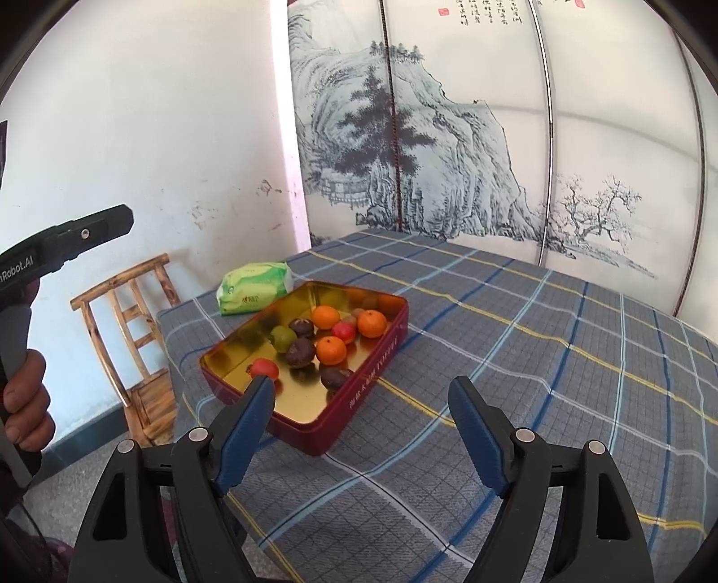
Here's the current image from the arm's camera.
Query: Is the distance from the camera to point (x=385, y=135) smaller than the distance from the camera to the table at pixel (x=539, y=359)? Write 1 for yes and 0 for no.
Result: 0
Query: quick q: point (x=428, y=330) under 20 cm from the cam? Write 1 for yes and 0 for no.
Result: 0
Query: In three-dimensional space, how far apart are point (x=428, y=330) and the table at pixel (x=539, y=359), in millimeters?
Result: Around 168 mm, point to point.
